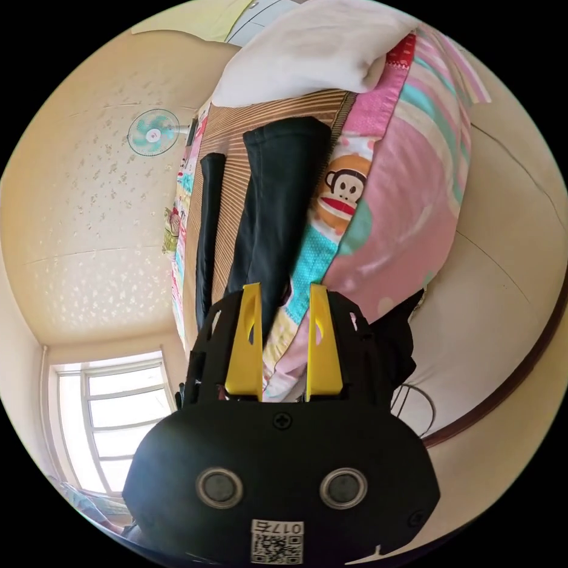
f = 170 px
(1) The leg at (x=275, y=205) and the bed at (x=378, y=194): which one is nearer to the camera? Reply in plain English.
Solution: the bed
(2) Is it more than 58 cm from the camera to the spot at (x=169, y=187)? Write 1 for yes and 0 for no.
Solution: 1
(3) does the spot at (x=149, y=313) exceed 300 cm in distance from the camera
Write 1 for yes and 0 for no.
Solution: 0
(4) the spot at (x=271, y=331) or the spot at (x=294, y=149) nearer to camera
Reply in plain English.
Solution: The spot at (x=294, y=149) is closer.
